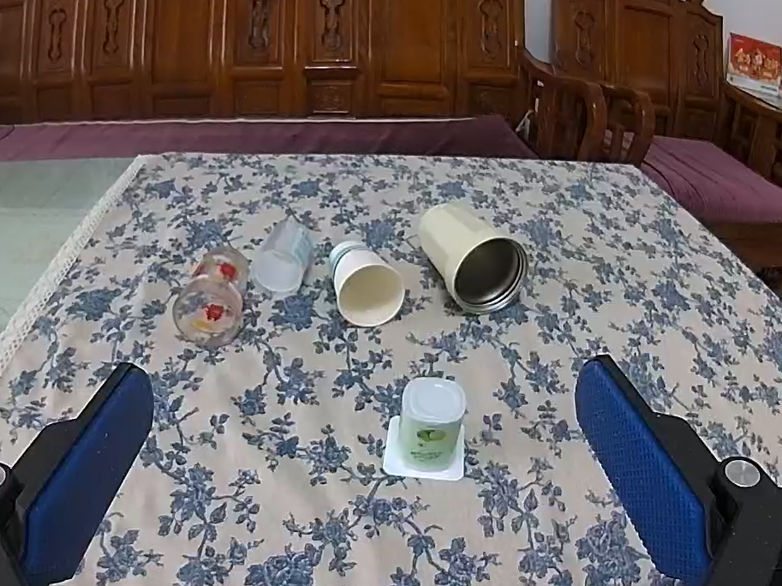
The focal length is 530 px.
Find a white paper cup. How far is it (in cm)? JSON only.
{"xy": [365, 285], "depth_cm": 52.3}
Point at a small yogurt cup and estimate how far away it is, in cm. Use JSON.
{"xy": [432, 420], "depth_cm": 34.8}
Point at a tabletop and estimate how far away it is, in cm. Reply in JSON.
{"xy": [667, 285], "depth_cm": 60.8}
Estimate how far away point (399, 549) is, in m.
0.310
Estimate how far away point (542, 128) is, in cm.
133.6
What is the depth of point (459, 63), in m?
1.542
